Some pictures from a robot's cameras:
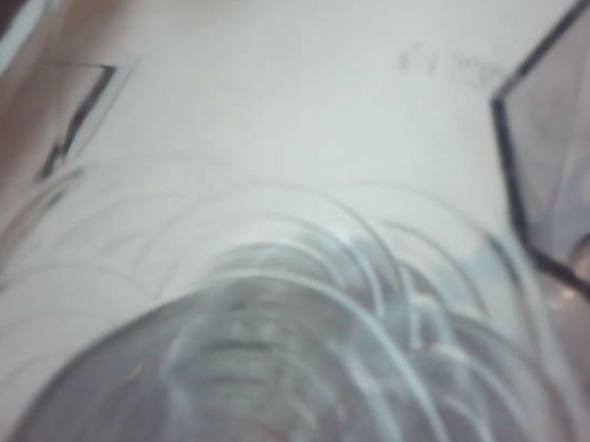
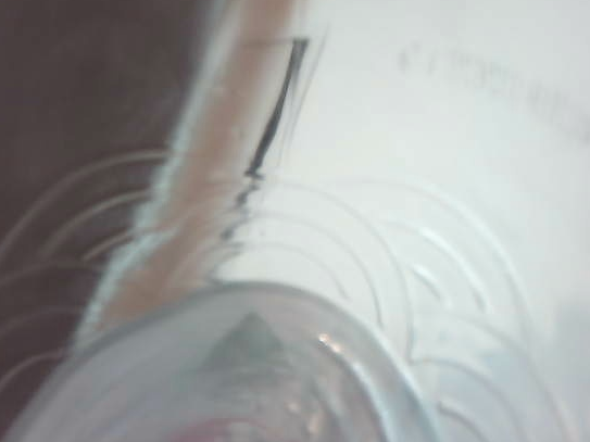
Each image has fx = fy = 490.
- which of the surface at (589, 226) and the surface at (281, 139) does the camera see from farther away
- the surface at (281, 139)
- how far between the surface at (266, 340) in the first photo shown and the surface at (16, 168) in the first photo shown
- 241 mm
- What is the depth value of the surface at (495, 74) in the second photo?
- 250 mm
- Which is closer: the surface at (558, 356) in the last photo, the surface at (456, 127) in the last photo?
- the surface at (558, 356) in the last photo
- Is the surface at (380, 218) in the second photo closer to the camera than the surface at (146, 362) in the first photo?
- no
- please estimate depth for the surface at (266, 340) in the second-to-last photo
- 202 mm
